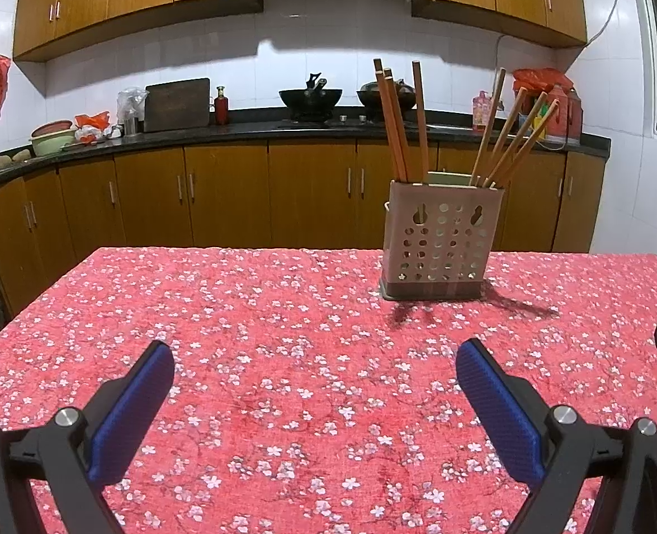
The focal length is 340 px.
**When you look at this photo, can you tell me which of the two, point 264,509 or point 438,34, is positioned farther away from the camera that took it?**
point 438,34

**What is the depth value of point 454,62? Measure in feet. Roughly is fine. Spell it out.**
six feet

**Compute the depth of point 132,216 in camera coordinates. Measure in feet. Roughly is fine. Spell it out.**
five feet

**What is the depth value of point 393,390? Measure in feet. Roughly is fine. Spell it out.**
one foot

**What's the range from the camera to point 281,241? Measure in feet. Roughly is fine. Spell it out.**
five feet

